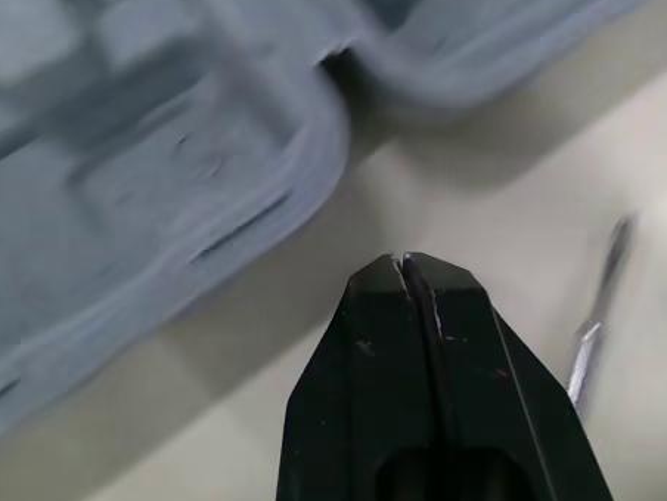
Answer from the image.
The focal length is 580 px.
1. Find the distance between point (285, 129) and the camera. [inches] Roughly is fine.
4in
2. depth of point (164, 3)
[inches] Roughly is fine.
4in
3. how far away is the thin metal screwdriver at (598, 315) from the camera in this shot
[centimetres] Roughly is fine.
11cm
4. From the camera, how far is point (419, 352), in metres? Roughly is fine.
0.07m
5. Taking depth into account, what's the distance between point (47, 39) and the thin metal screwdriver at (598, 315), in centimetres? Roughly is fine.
11cm
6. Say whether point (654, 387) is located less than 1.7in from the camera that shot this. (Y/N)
N
